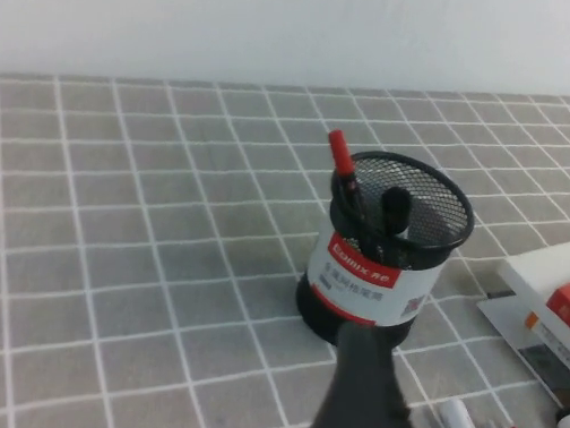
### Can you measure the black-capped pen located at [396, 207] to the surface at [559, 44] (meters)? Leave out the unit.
0.489

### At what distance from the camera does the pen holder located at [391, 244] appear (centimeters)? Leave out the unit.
39.5

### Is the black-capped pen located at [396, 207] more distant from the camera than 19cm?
yep

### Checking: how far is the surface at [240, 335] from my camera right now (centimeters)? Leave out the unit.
43.8

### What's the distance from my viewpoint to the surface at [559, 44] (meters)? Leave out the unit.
0.784

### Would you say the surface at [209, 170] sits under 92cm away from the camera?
yep

